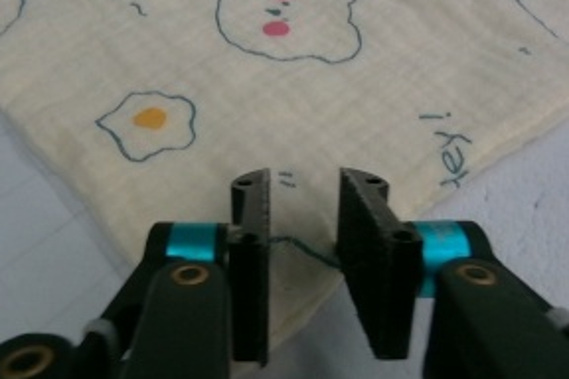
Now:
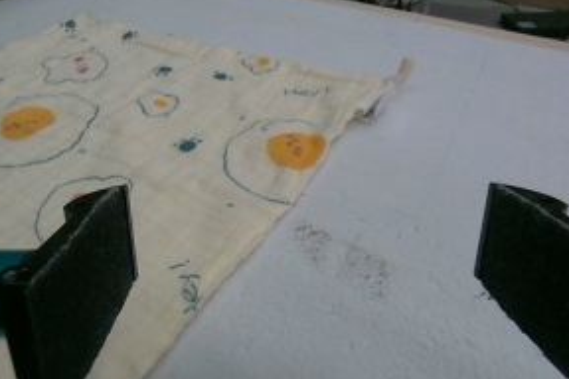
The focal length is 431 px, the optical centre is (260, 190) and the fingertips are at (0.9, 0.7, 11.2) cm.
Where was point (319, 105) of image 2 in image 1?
out of view
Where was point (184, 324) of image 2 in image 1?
[437, 201]
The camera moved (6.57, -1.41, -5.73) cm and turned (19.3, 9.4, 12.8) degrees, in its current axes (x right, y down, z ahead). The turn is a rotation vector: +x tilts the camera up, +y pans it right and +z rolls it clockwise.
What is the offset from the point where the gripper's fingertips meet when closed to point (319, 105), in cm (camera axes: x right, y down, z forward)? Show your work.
Match in image 1: out of view, so can't triangulate
Depth by eye ≈ 29.1 cm
Right of the camera = (x - centre x) × depth / focal length = (319 - 260) × 29.1 / 431 = 4.0 cm
Down from the camera = (y - centre y) × depth / focal length = (105 - 190) × 29.1 / 431 = -5.7 cm
From the fingertips = (right, down, depth) - fingertips = (4.0, -5.7, 29.1) - (0.9, 0.7, 11.2) = (3.1, -6.4, 17.9) cm
Would closing now pinch that exact spot? no
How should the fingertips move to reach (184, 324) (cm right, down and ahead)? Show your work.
Match in image 1: (437, 201)
Lens distortion: small
With the camera's turn undone = (437, 201) rotated by (-19.3, -9.4, -12.8) degrees = (380, 315)
Disparity in x = 380 - 184 = 196 px
Pixels from centre = 380 - 260 = 120 px
Depth = (focal length × move right - pixels from centre × move ahead) / disparity = (431 × 6.57 - 120 × (-5.73)) / 196 = (2831.67 - (-687.6)) / 196 = 3519.27 / 196 = 18.0 cm
Right of the camera = (x - centre x) × depth / focal length = (184 - 260) × 18.0 / 431 = -3.2 cm
Down from the camera = (y - centre y) × depth / focal length = (324 - 190) × 18.0 / 431 = 5.6 cm
From the fingertips = (right, down, depth) - fingertips = (-3.2, 5.6, 18.0) - (0.9, 0.7, 11.2) = (-4.1, 4.9, 6.8) cm
Would closing now pinch that exact spot? no
